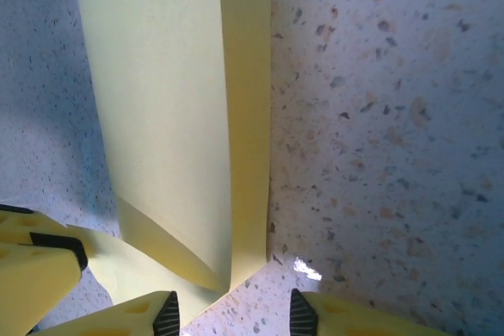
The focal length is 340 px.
The gripper's remaining advance to be level with the paper near x=178, y=43 is 4 centimetres.
Compared with the jaws, the paper near x=178, y=43 is off to the left.
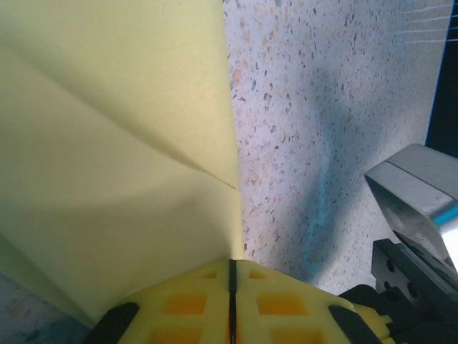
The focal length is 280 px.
Compared with the jaws, the yellow paper near x=119, y=197 is off to the left.
